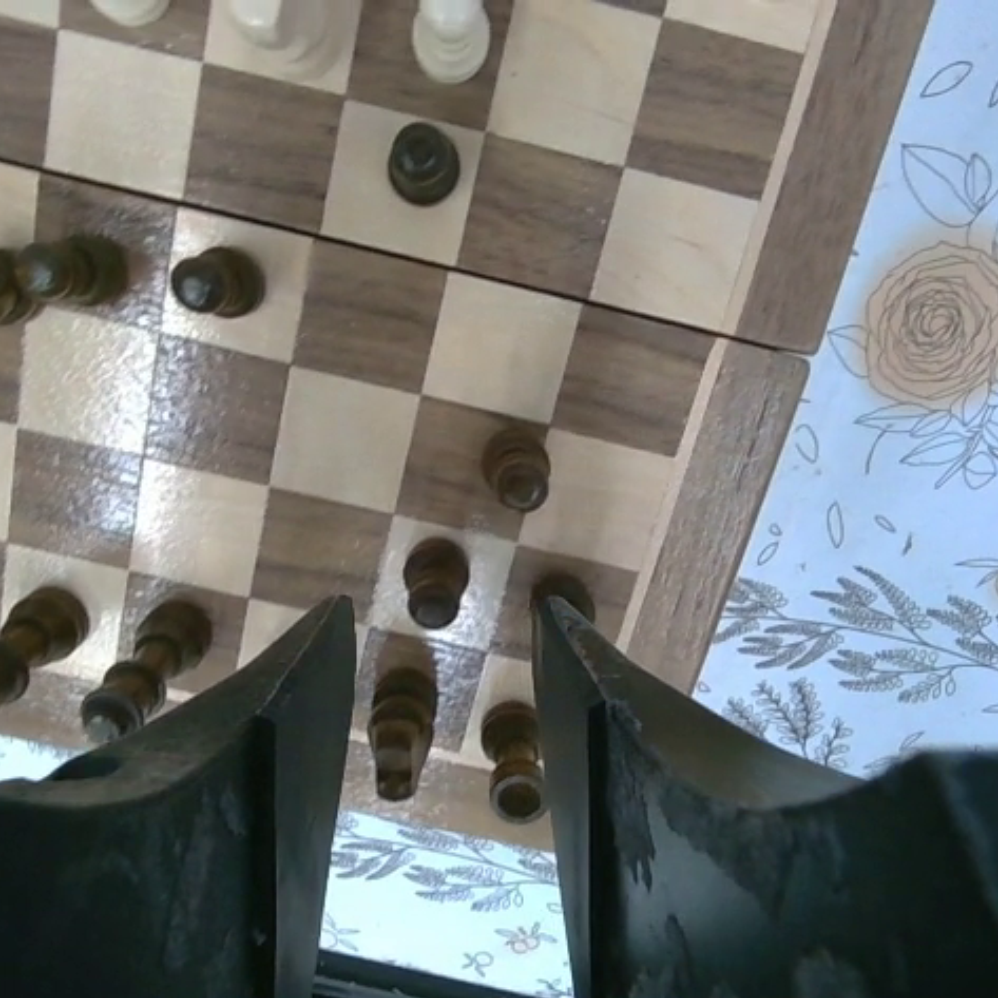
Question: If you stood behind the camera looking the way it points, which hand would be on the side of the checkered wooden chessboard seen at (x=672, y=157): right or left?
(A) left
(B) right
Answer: B

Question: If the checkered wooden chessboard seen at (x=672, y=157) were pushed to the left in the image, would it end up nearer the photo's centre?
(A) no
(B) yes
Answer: B

